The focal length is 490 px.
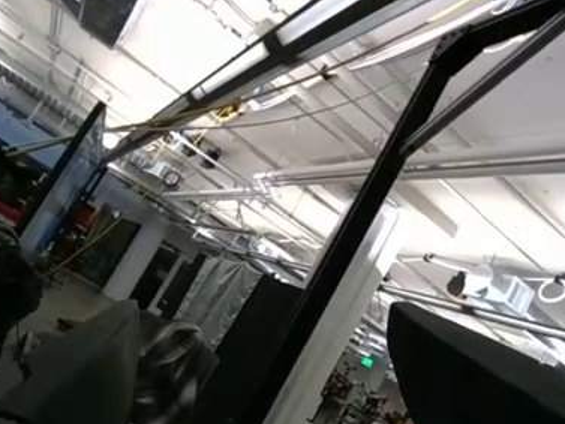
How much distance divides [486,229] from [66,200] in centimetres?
394.2

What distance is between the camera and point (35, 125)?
15.625 ft

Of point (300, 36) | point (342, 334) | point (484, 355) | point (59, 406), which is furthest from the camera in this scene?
point (342, 334)

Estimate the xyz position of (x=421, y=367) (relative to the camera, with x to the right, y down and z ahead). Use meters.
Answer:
(0.026, 0.029, 0.093)

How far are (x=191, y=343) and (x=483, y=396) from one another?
1987 millimetres

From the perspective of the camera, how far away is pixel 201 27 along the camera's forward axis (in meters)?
3.299

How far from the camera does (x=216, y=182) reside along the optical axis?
5.416 meters

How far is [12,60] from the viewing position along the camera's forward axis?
457.1cm

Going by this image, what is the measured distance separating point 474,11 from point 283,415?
3.073 metres

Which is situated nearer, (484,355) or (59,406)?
(59,406)

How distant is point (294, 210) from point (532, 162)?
8.672ft

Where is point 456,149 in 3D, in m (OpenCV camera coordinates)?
(1.174, -0.426, 3.523)

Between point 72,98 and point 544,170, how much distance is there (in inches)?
165.10

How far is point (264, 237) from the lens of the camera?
217.13 inches

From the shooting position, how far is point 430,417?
0.090 meters

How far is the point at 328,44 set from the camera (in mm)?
1883

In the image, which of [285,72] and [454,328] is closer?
[454,328]

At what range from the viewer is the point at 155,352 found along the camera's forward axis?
1909mm

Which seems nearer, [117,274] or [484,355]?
[484,355]

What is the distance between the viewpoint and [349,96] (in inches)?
137.85

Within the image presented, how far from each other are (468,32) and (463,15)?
5.232ft

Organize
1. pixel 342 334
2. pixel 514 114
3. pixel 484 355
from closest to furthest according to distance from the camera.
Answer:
pixel 484 355 < pixel 514 114 < pixel 342 334

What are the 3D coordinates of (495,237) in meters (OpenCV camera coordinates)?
(1.792, 0.226, 4.378)
